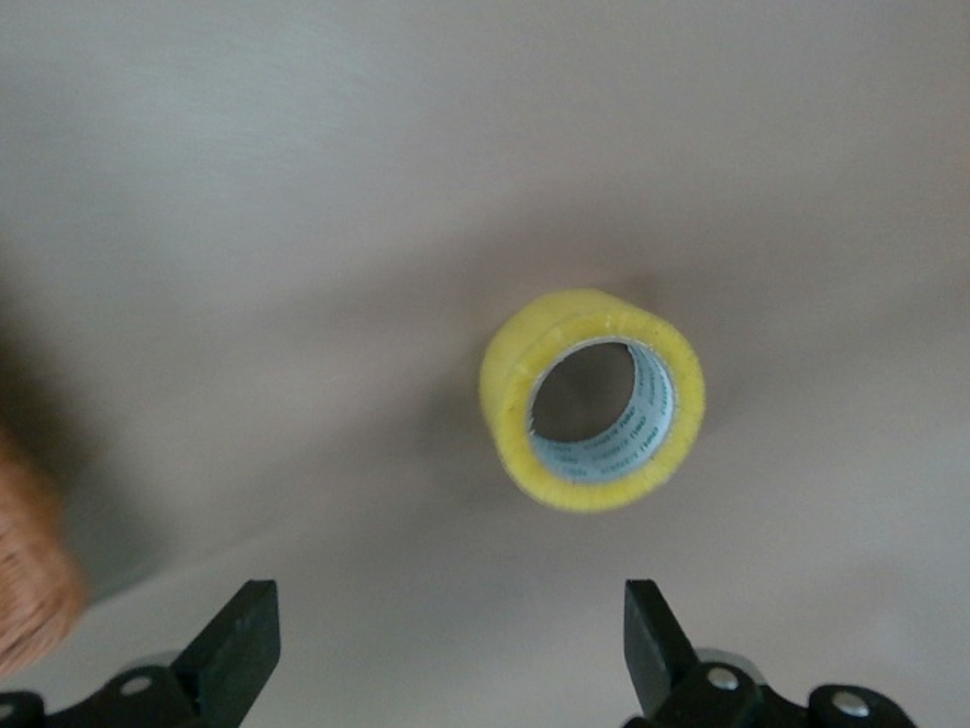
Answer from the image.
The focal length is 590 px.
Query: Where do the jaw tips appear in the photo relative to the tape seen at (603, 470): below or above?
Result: below
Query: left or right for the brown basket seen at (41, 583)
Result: left
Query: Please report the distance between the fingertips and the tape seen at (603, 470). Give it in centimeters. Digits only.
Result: 17.0
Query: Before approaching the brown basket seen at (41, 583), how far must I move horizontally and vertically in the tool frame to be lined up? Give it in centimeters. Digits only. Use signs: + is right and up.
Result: [-17.4, -3.1]
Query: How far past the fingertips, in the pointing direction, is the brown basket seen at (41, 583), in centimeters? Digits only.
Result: 7.2
